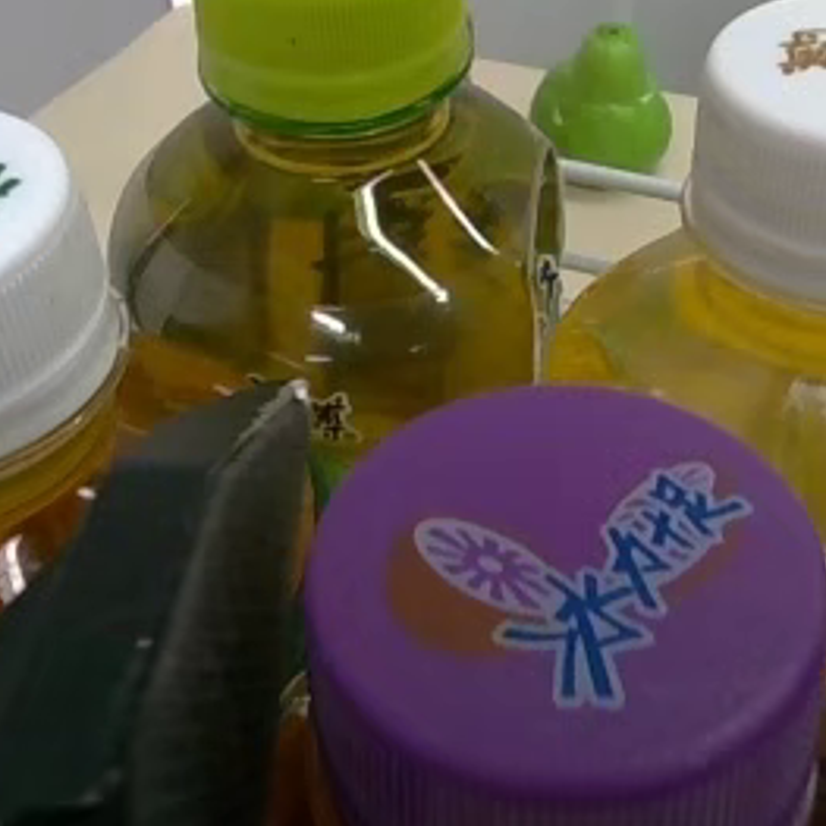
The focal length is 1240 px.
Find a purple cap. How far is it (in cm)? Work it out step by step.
Position in the image: (573, 614)
Edge pixels: (312, 668), (824, 668)
Apparent size = 824 - 312 = 512 px
Real size ~ 2.8 cm
Depth = focal length * real size / apparent size = 1240 * 2.8 / 512 = 6.8 cm
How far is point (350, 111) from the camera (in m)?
0.141
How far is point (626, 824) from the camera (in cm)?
6.3
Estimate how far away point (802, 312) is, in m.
0.119
